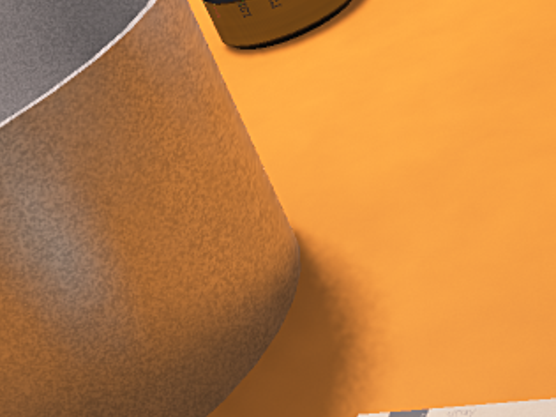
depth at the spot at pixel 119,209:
342 millimeters
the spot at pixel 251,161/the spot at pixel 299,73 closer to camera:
the spot at pixel 251,161
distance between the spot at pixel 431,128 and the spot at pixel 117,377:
185 millimeters
